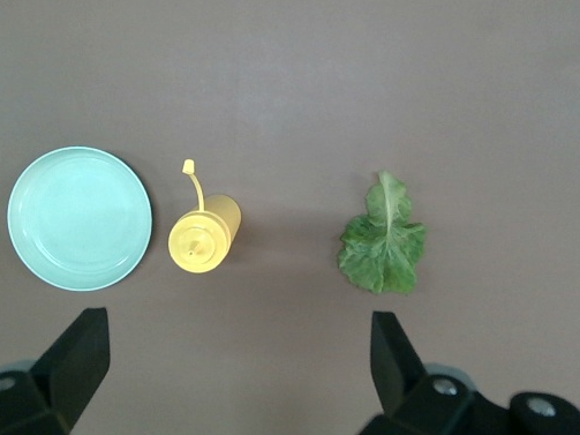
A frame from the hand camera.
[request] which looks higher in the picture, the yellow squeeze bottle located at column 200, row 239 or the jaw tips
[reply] The yellow squeeze bottle located at column 200, row 239 is higher in the picture.
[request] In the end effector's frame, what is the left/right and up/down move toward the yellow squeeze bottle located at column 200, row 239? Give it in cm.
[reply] Shift 6.2 centimeters left and 5.5 centimeters down.
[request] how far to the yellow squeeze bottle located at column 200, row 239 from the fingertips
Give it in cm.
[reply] About 29.9 centimeters straight-line.
